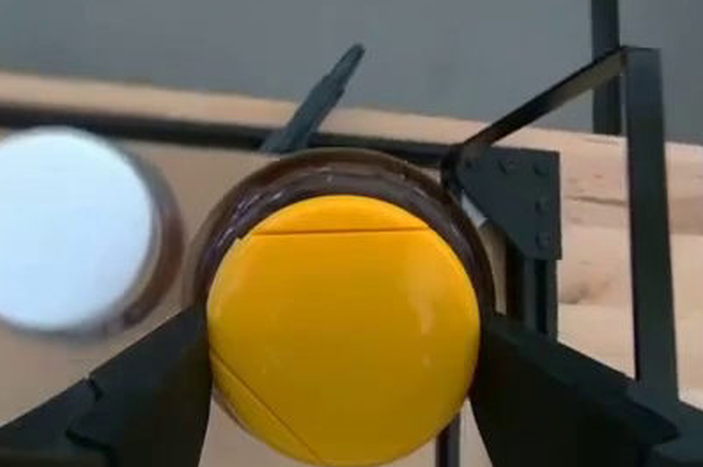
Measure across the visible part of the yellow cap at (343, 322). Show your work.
Actual span ~ 4.6 cm
Edge pixels: (343, 197), (343, 466)
Span in pixels = 466 - 197 = 269 px
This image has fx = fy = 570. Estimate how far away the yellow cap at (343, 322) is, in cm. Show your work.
Depth = focal length * actual span / span in pixels = 570 * 4.6 / 269 = 9.7 cm
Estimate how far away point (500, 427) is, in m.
0.09
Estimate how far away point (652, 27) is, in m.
1.41
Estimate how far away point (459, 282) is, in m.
0.09
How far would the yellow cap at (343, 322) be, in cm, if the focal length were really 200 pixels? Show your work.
Depth = focal length * actual span / span in pixels = 200 * 4.6 / 269 = 3.4 cm
